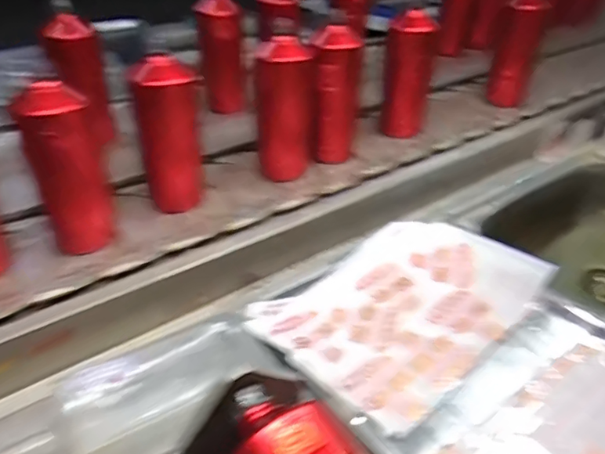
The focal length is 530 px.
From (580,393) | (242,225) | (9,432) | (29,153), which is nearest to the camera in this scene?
(9,432)

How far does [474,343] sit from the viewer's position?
1.754 ft

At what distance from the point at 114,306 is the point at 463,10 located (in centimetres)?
100.2

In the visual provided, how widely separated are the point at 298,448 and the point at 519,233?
0.865 meters

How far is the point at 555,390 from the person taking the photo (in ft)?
1.587

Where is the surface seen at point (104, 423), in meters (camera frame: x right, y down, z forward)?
(-0.155, 0.154, 0.412)

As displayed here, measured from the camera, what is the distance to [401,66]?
82.5 cm

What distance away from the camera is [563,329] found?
1.781 ft

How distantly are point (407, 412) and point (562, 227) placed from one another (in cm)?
67.0

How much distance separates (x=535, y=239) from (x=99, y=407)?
34.28 inches

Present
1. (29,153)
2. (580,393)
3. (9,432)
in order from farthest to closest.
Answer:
1. (29,153)
2. (580,393)
3. (9,432)

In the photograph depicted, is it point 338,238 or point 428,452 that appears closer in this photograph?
point 428,452

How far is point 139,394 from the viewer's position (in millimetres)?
431

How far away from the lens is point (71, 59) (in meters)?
0.765

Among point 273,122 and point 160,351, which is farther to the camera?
point 273,122

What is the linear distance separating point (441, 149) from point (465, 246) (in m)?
0.245

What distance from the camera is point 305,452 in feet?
0.930

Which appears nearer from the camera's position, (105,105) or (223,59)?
(105,105)

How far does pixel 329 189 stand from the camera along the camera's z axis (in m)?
0.730

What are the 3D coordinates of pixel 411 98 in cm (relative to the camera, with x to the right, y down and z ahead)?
(18.1, -21.4, 87.2)

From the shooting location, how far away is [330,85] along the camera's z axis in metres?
0.738

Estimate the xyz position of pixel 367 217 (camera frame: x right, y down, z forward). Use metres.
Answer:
(0.096, -0.014, 0.775)

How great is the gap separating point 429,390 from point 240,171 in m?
0.431
